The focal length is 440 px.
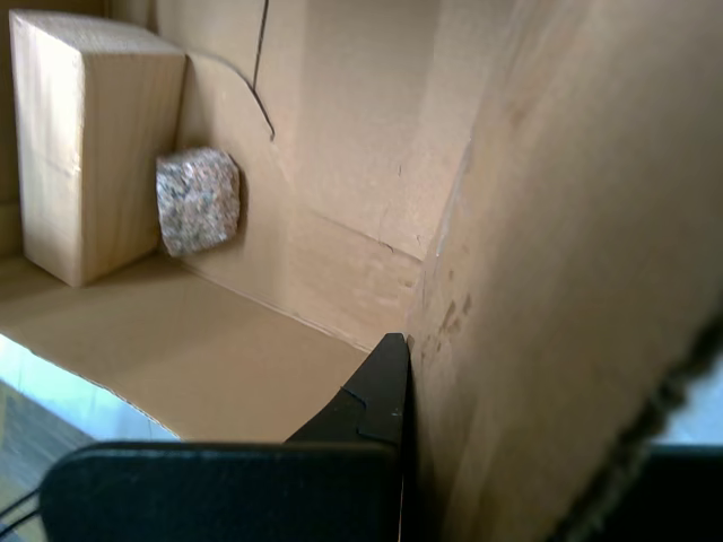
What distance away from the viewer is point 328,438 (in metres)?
0.058

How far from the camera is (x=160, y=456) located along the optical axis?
0.034 meters

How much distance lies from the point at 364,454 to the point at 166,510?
0.017 meters

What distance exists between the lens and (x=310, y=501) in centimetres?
3.6

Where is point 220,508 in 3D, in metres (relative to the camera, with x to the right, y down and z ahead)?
(-0.012, 0.019, 0.036)

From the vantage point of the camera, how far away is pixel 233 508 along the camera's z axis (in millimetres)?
36

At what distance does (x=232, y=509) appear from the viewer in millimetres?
36

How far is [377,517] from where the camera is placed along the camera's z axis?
3.6cm

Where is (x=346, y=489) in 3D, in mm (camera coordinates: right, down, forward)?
(-2, 17, 35)

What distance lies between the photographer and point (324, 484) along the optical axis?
35 millimetres

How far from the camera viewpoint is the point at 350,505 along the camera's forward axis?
36 mm

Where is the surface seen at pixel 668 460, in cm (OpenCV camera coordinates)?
(2.4, 1.5, 3.5)

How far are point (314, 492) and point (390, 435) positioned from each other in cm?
2.5

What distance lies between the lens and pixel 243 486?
0.115ft
